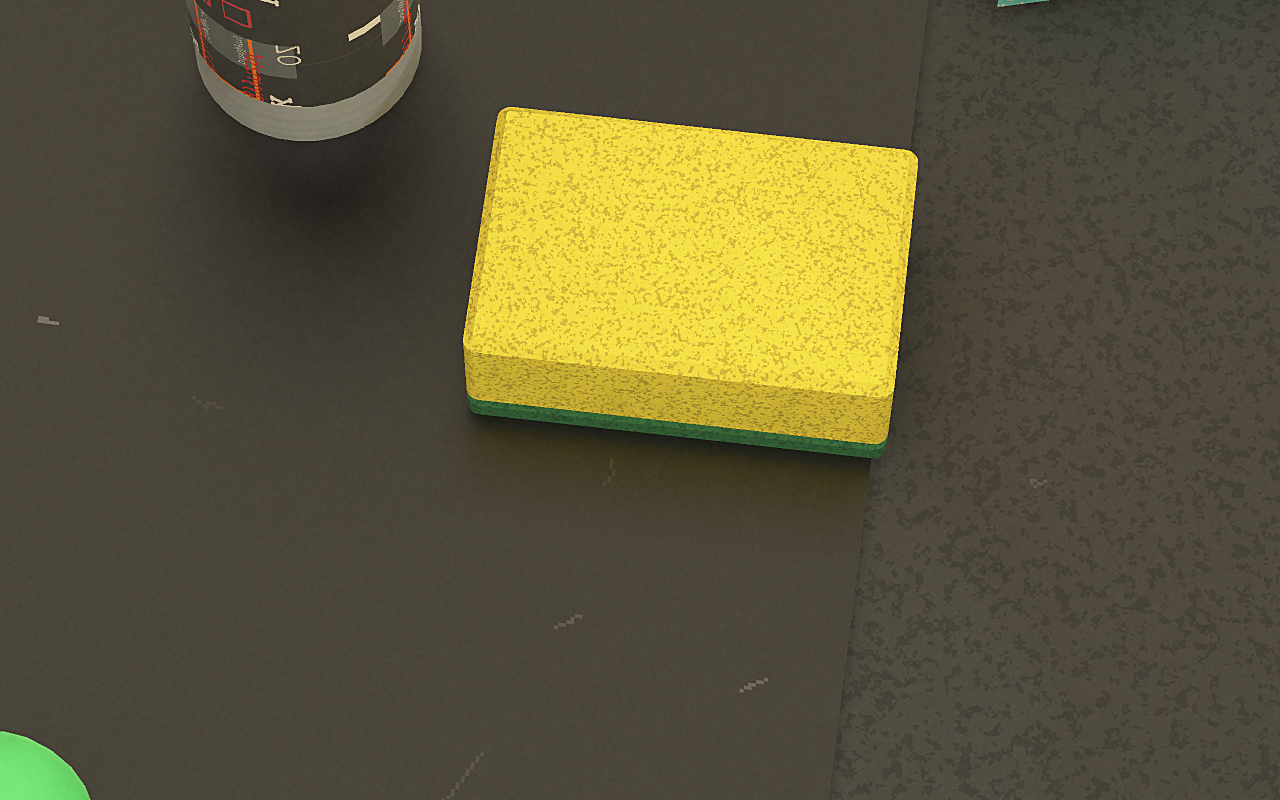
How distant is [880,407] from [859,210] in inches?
1.64

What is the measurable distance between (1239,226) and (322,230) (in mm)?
193

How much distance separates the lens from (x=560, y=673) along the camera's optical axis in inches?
33.96

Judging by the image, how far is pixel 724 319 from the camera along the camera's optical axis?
2.822 ft

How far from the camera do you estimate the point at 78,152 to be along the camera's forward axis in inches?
35.91

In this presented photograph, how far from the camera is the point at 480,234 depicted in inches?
34.25

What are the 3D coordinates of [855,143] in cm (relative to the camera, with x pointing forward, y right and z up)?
(91.4, 4.6, 5.5)

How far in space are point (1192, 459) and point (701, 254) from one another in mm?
111

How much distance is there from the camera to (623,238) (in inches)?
34.17

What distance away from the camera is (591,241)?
867 millimetres

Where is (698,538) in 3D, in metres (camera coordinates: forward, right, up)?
(0.875, 0.012, -0.028)

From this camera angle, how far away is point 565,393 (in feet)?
2.859

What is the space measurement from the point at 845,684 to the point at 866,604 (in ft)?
0.059

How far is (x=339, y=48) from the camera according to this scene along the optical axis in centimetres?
88.1

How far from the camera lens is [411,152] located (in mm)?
913

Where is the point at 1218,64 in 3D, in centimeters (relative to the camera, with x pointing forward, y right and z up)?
(92.5, 12.4, 7.2)

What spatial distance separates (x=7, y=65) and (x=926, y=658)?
236 mm

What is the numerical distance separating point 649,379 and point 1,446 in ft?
0.445

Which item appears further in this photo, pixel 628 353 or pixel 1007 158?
pixel 1007 158
